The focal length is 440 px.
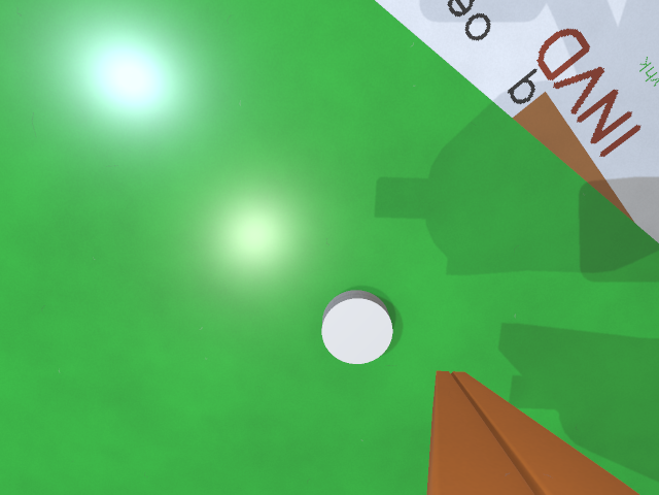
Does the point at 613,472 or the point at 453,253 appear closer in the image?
the point at 453,253

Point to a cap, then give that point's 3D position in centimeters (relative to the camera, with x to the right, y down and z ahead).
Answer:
(356, 327), at (1.2, 3.6, 19.6)

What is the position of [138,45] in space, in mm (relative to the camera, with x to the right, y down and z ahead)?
(-79, -83, 180)

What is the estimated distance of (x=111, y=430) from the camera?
22.3 cm

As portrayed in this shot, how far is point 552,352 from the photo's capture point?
21.0 centimetres

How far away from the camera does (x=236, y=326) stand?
209 millimetres

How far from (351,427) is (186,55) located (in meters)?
0.19

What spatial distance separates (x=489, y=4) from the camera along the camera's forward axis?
17.6 cm

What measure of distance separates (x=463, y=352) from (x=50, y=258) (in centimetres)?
20.0

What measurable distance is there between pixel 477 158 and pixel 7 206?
8.28 inches

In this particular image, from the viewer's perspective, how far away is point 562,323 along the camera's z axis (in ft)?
0.68

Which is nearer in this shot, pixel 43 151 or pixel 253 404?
pixel 43 151

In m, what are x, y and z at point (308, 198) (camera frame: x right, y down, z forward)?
(-0.009, -0.022, 0.194)

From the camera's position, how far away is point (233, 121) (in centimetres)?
18.6

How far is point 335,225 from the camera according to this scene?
19.7cm

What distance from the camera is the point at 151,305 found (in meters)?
0.21

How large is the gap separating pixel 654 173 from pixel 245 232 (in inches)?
7.18

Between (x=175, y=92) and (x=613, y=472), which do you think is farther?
(x=613, y=472)
